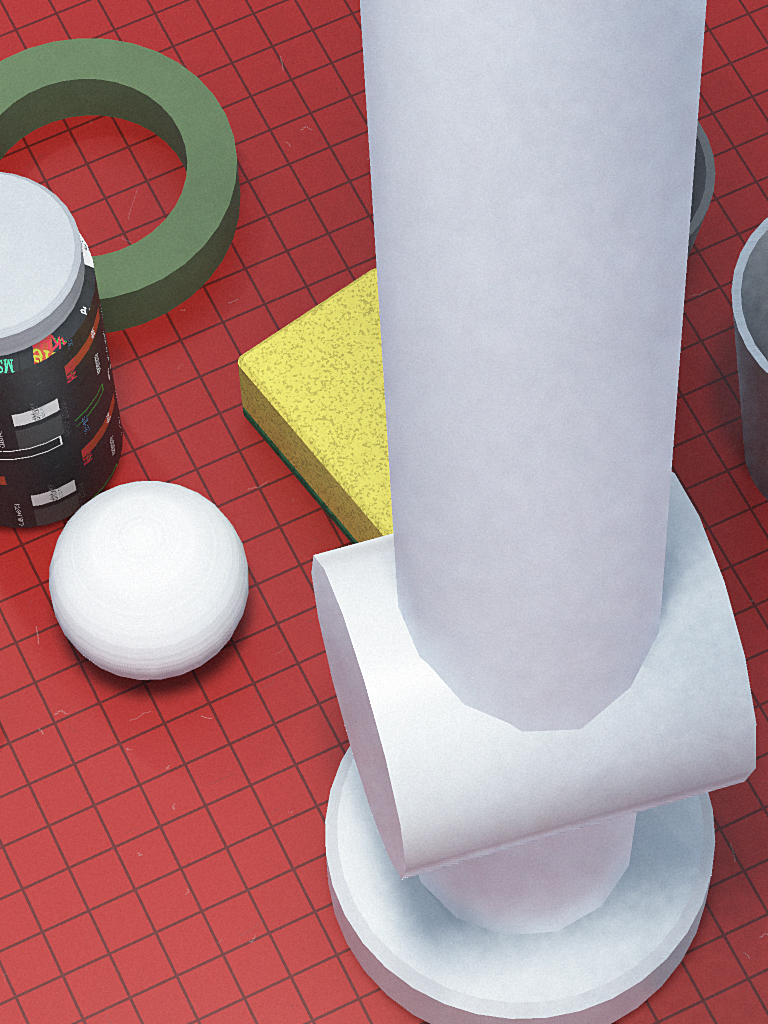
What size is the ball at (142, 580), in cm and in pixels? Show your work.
Real span: about 6.6 cm
Endpoints: (49, 580), (248, 580)
Span in the image = 248 - 49 = 199 px
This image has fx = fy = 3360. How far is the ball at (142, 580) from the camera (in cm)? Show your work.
Depth = focal length * real span / span in the image = 3360 * 6.6 / 199 = 111.4 cm
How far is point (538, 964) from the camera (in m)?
1.06
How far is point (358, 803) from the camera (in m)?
1.08
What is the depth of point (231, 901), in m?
1.11
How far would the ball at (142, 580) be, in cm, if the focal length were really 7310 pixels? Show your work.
Depth = focal length * real span / span in the image = 7310 * 6.6 / 199 = 242.4 cm
